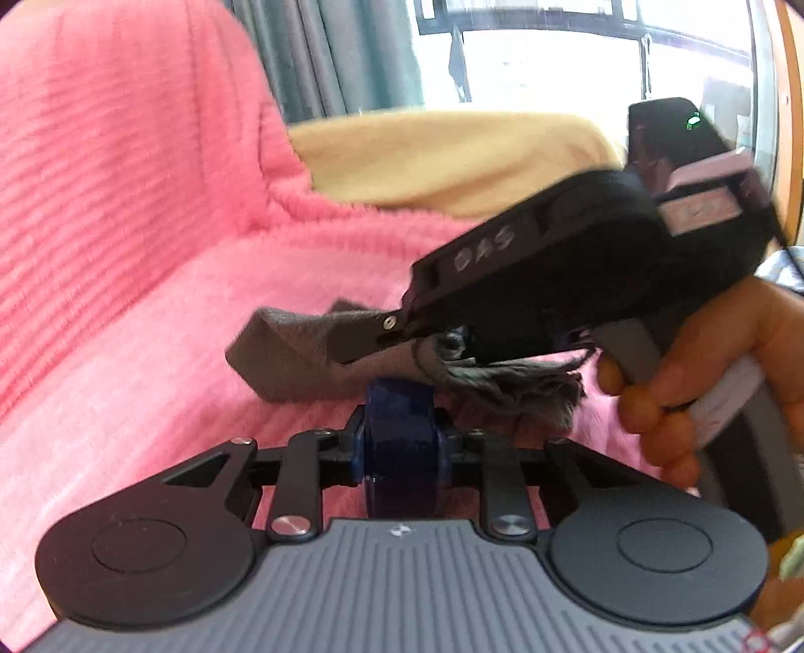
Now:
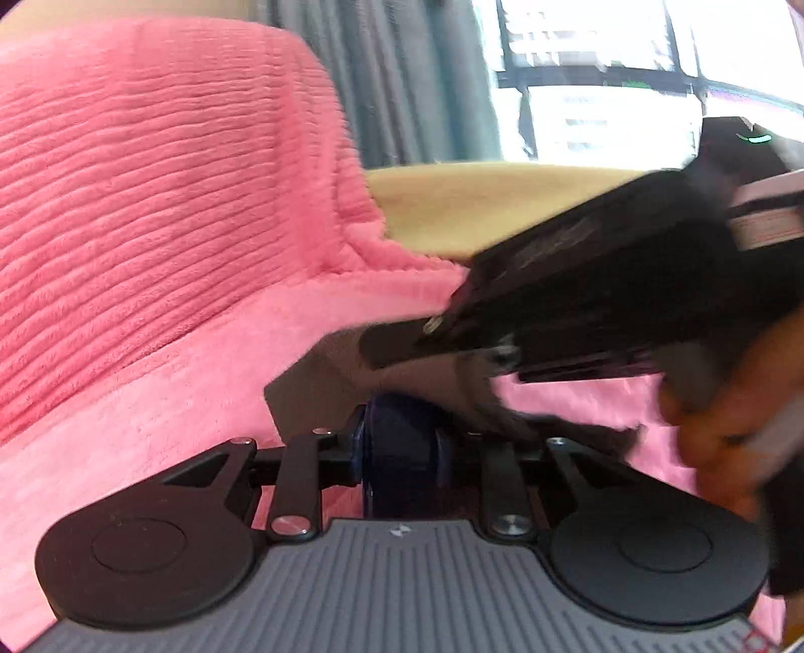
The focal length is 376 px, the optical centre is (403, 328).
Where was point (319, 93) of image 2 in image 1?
[239, 56]
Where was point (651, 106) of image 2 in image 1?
[590, 48]
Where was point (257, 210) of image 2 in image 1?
[184, 178]
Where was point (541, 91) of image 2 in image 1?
[473, 34]
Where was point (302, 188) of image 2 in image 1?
[227, 151]
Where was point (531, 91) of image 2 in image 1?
[464, 34]
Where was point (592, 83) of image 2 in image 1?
[526, 27]
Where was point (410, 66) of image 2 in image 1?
[331, 20]
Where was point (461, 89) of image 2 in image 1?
[383, 39]
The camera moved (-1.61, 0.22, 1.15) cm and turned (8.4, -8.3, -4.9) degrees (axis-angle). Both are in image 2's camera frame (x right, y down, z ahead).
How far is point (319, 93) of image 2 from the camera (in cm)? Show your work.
In image 1: (239, 56)
Lens distortion: too large to triangulate
Depth by eye ≈ 48.4 cm
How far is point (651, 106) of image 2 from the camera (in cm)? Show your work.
In image 1: (590, 48)
Lens distortion: too large to triangulate
Depth by eye ≈ 149.6 cm
